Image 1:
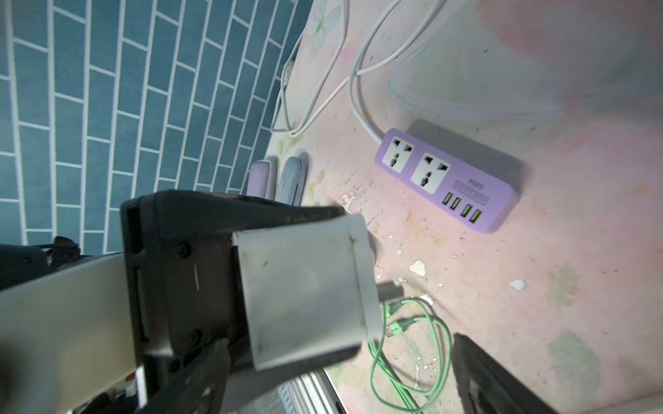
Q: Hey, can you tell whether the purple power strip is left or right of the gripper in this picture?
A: right
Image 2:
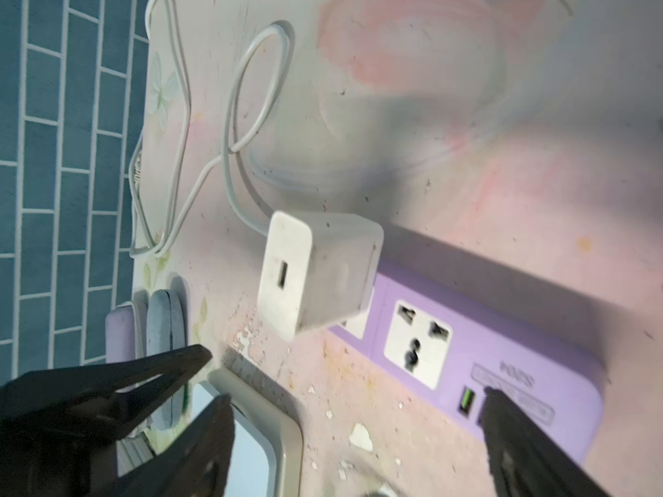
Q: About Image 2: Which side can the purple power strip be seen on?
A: right
